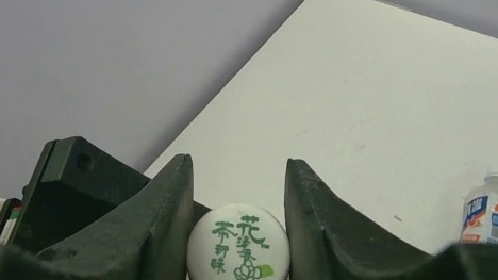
The white cap at (236, 257) lies roughly 33 millimeters from the fingertips.
